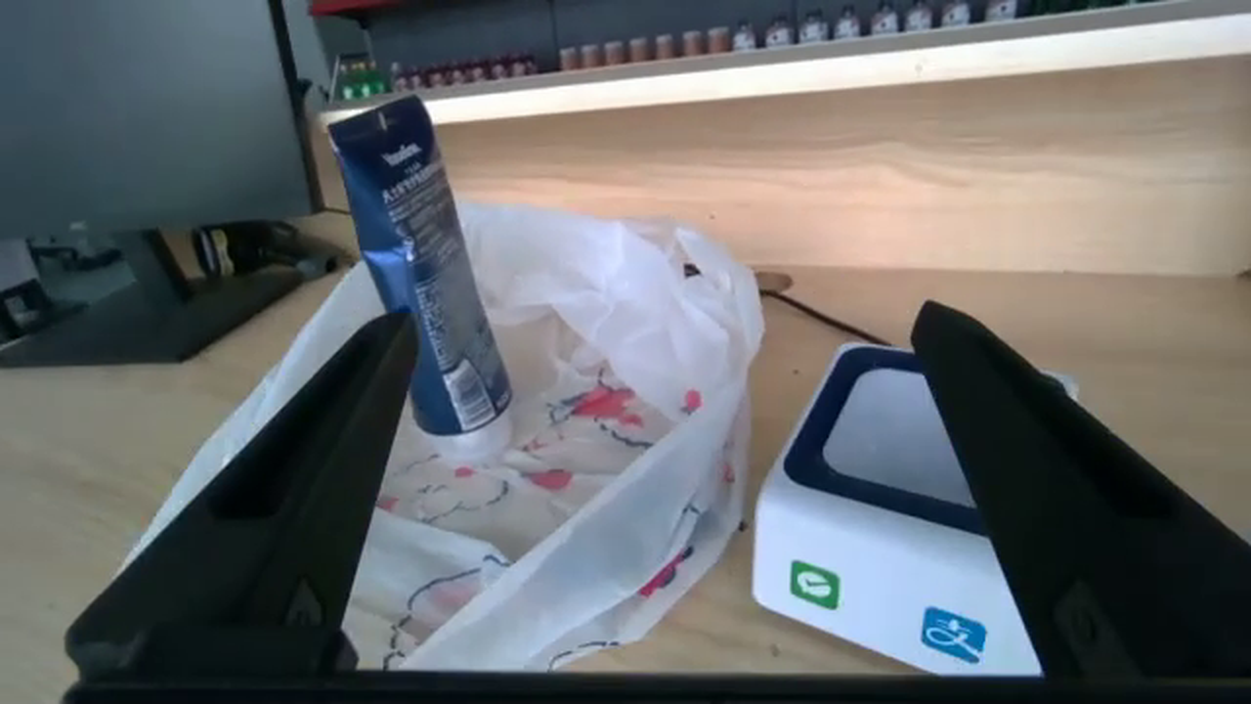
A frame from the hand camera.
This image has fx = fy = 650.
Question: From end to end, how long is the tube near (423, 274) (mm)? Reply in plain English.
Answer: 167 millimetres end to end.

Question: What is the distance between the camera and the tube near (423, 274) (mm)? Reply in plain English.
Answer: Around 306 millimetres.

